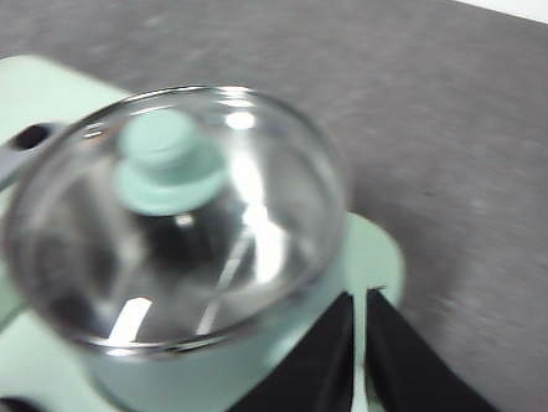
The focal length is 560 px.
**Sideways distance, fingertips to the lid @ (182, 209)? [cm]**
About 7.6 cm to the left.

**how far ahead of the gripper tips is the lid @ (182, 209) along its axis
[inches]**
About 4.6 in.

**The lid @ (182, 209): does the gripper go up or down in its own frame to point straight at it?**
It's down.

